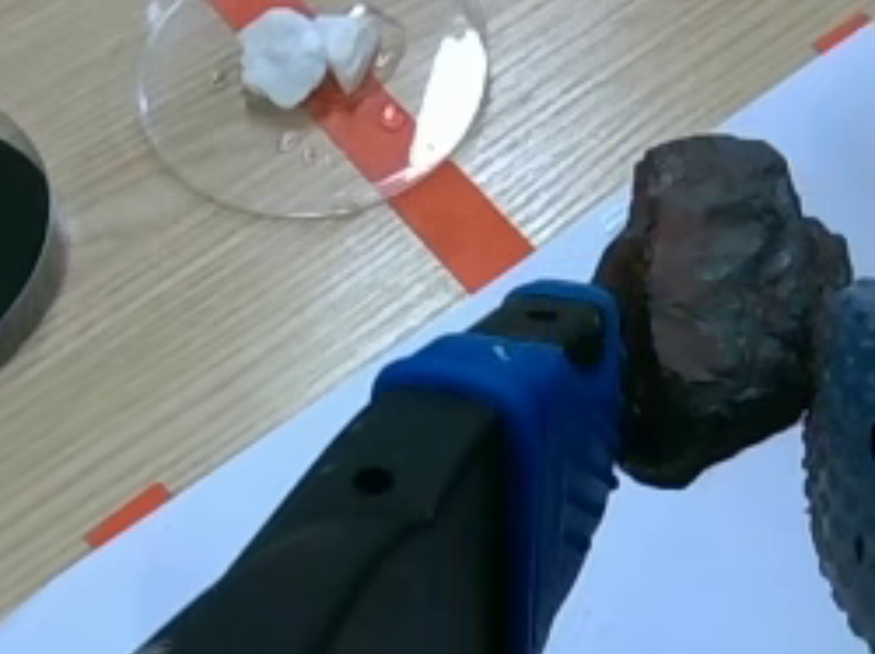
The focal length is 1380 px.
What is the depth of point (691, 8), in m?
0.368
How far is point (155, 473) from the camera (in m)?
0.304
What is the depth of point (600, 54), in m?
0.361
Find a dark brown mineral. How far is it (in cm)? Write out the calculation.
Pixel: (715, 271)
Edge pixels: (705, 139), (747, 444)
Size in pixels = sqrt((747 - 705)^2 + (444 - 139)^2) = 308 px
Actual size ≈ 3.1 cm
Depth = focal length * actual size / size in pixels = 1380 * 3.1 / 308 = 13.9 cm
